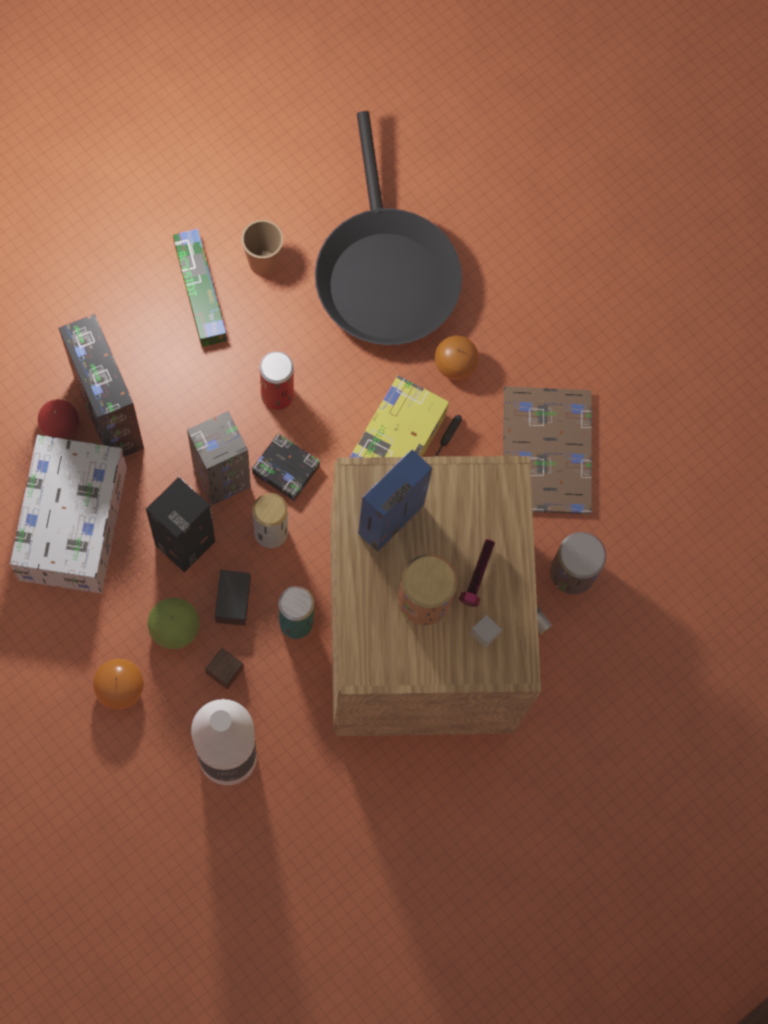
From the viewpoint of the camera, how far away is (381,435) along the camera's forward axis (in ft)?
9.934

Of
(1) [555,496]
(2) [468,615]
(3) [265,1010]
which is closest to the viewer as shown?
(2) [468,615]

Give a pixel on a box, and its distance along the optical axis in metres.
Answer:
(232, 597), 2.964 metres

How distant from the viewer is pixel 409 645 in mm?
2650

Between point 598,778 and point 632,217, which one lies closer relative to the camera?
point 598,778

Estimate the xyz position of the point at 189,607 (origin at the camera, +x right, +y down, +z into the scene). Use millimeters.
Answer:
(-297, 146, 2940)

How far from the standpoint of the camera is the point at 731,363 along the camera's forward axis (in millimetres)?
3157

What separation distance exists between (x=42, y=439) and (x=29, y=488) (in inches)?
3.17

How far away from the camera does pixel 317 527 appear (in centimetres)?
304.7

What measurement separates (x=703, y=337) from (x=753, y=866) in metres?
0.861

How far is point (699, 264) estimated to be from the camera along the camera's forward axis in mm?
3204

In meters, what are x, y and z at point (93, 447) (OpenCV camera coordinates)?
(-0.447, -0.099, 2.962)

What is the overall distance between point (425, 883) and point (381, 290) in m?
0.962

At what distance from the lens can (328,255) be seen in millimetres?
3149

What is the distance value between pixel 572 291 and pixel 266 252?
0.509 metres

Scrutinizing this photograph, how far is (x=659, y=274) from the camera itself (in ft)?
10.484

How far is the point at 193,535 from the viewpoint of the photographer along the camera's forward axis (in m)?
2.888

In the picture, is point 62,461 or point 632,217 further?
point 632,217
